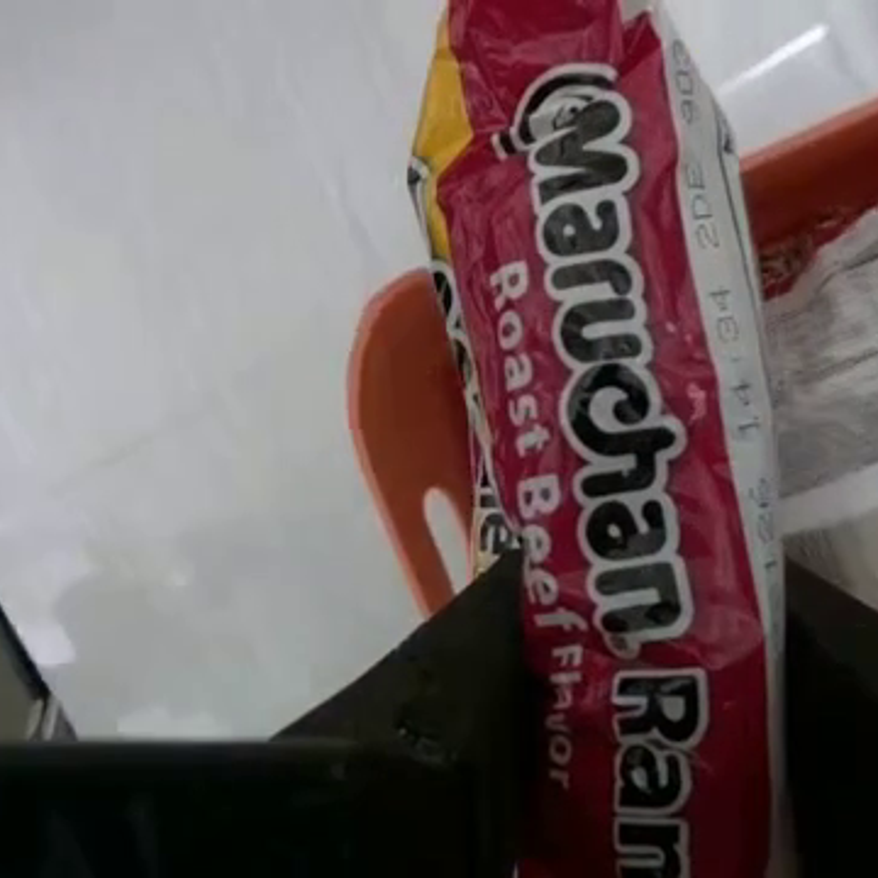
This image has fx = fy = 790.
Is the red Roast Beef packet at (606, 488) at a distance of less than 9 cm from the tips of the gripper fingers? Yes.
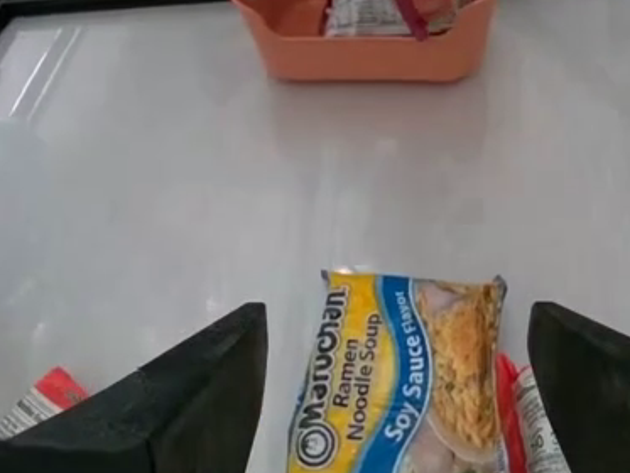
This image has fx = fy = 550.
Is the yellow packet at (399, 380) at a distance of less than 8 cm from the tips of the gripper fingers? No.
